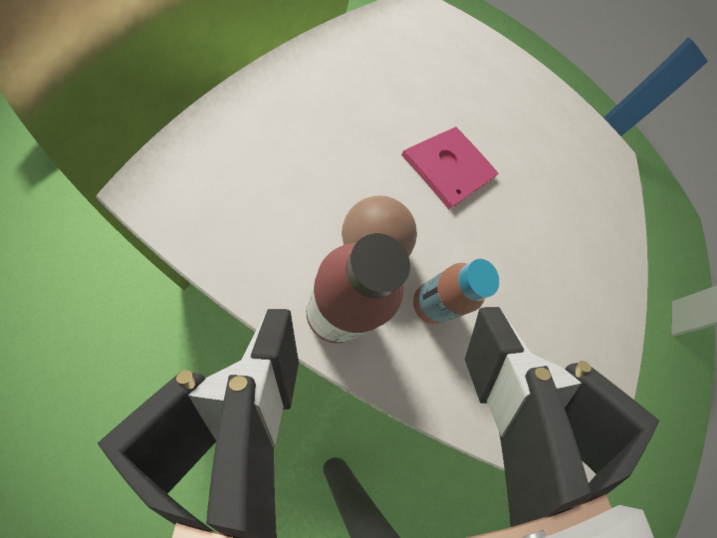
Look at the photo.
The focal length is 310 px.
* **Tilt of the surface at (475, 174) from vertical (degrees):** 90
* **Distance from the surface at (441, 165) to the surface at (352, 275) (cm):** 25.9
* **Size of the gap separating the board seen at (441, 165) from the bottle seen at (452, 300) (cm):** 9.2
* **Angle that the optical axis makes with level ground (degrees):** 68
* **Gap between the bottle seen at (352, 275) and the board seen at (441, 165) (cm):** 14.8
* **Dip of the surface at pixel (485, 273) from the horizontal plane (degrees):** 0
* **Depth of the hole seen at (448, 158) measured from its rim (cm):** 0.7
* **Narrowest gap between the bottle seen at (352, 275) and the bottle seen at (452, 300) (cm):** 4.8
